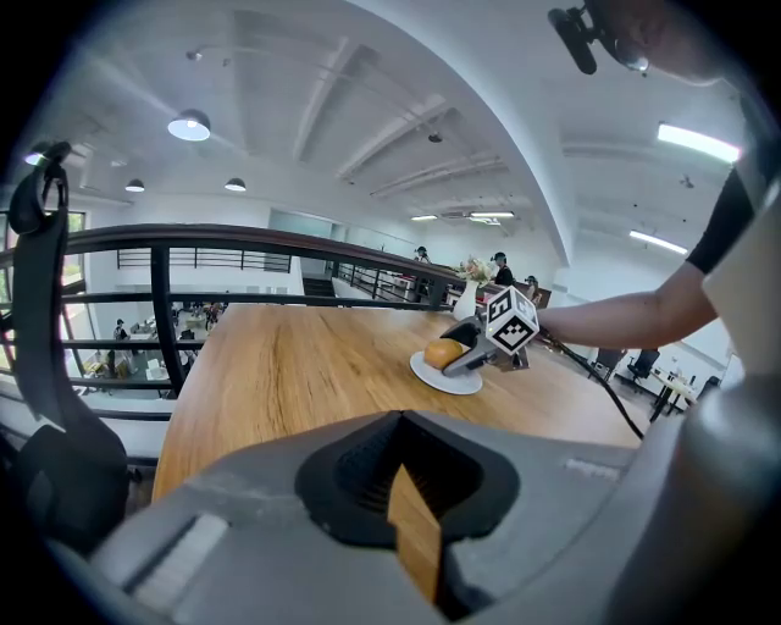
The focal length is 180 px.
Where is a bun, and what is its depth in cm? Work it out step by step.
Location: (446, 353)
Edges: (429, 364), (453, 341)
Apparent span = sqrt((453 - 429)^2 + (364 - 341)^2) = 33 px
True span: about 6.5 cm
Depth = focal length * true span / apparent span = 180 * 6.5 / 33 = 35.5 cm
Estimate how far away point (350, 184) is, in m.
5.162
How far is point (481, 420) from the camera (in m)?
0.247
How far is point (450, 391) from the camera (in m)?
0.299
